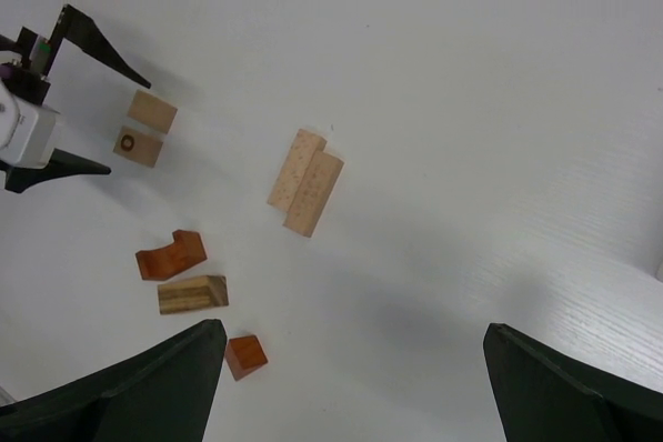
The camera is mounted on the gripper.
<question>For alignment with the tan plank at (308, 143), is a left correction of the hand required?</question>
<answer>yes</answer>
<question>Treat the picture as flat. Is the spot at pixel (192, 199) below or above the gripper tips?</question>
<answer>In the picture, the spot at pixel (192, 199) is above the gripper tips.</answer>
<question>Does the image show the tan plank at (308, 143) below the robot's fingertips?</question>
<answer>No.</answer>
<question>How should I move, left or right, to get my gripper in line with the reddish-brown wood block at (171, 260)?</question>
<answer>It's left for the reddish-brown wood block at (171, 260).</answer>
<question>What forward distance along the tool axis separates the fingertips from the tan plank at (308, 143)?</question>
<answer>The tan plank at (308, 143): 26.1 cm.</answer>
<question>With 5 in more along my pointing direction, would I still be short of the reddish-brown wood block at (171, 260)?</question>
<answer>yes</answer>
